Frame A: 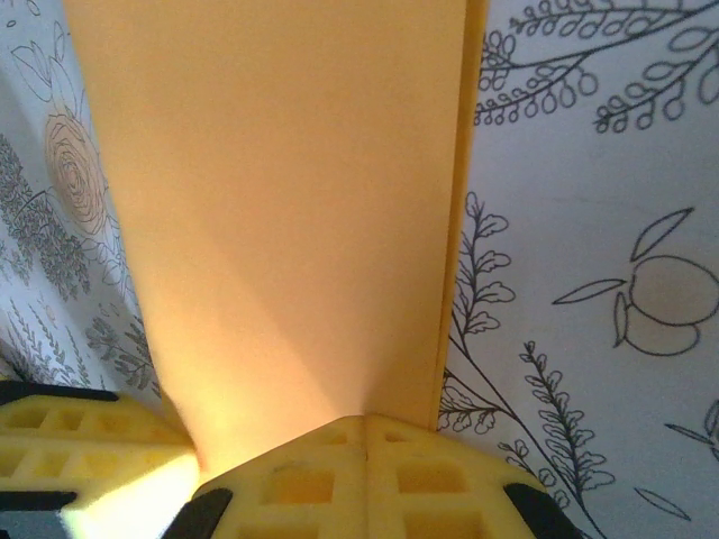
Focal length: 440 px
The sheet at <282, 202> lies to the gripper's left.
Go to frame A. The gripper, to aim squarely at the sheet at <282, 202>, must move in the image up.
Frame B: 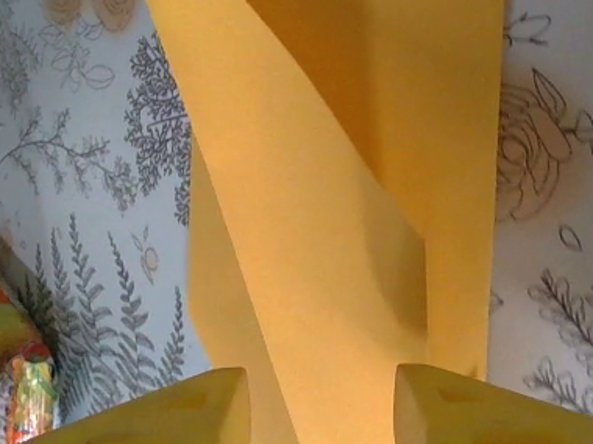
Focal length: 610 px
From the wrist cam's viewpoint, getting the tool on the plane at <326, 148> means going up.
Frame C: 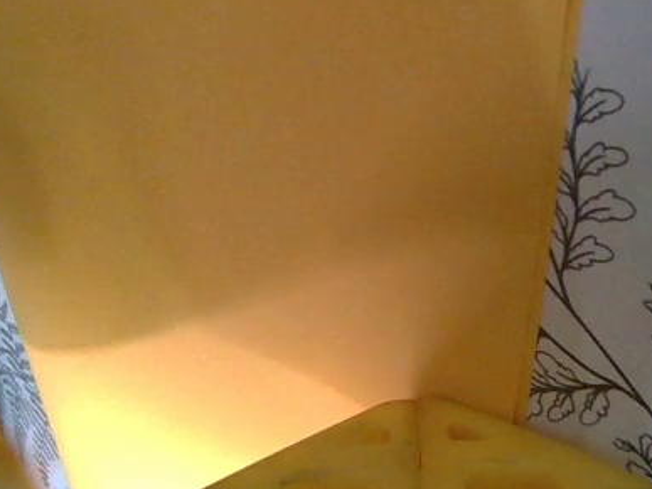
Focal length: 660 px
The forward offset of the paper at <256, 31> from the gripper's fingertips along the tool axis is one inch.
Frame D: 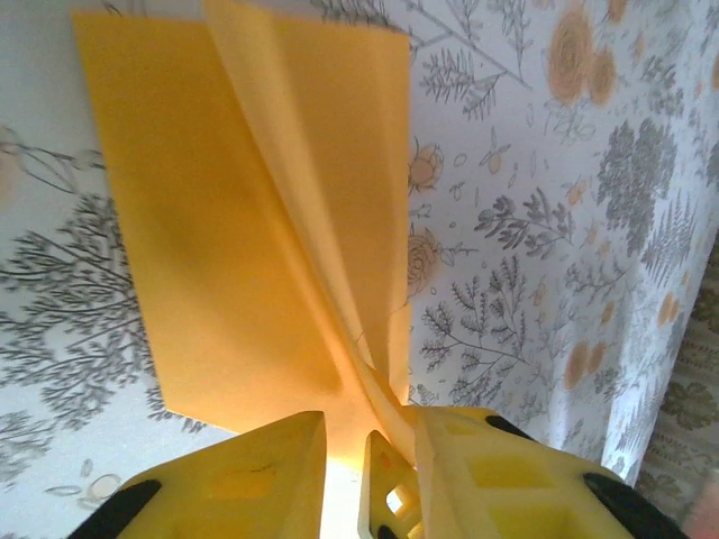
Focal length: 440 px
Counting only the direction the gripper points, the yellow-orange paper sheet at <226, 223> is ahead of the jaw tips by two inches.
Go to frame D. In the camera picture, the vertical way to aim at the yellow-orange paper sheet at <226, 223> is up.
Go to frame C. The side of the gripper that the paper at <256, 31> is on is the left.
